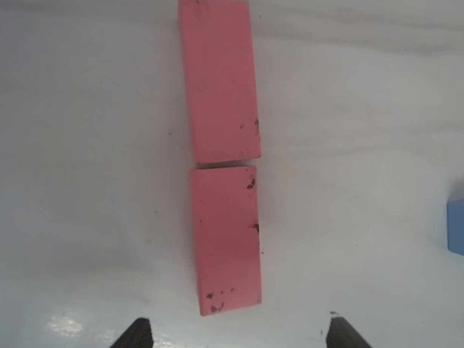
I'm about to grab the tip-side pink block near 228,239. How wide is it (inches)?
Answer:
approximately 1.1 inches
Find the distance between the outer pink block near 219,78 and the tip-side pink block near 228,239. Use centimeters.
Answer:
approximately 6.2 centimeters
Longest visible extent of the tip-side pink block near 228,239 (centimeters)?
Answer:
approximately 5.9 centimeters
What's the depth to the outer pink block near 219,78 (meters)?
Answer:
approximately 0.101 meters
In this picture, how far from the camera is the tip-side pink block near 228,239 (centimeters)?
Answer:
approximately 10.9 centimeters
